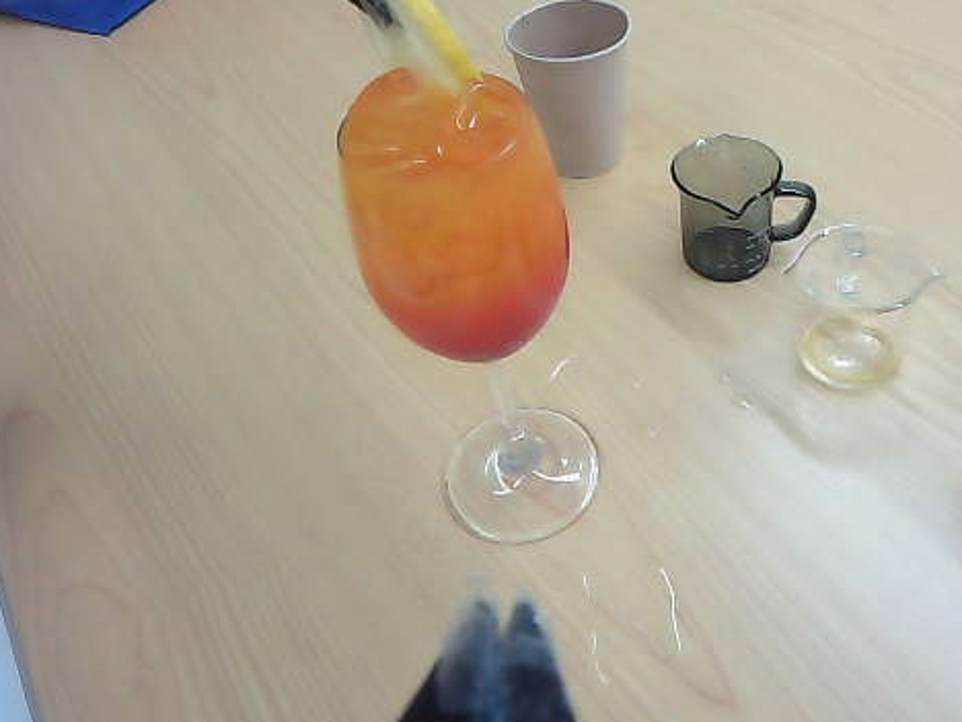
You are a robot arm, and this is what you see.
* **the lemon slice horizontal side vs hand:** Left
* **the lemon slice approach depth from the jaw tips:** 23.4 cm
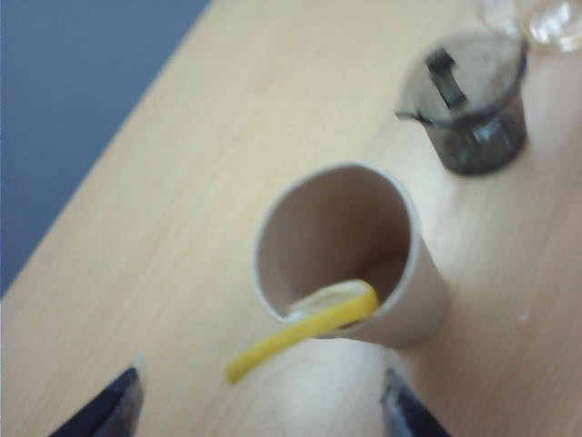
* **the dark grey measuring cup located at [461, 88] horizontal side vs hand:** Right
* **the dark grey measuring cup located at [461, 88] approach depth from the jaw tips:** 18.6 cm
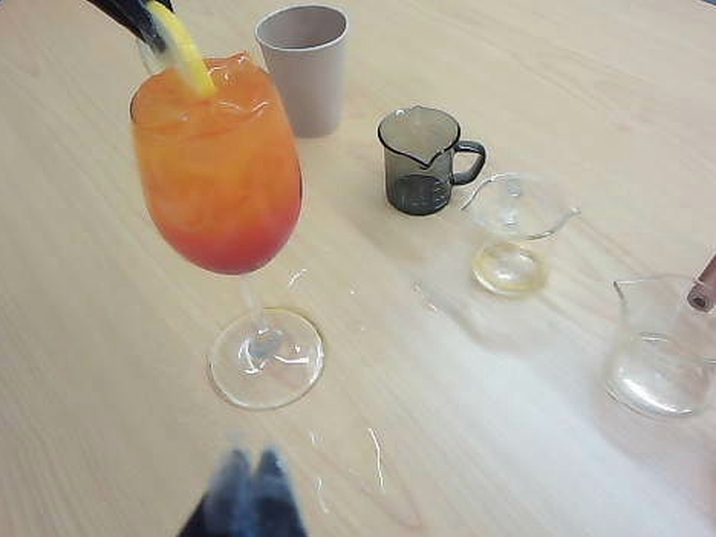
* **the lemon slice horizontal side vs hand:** Left
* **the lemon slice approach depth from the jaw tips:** 22.9 cm
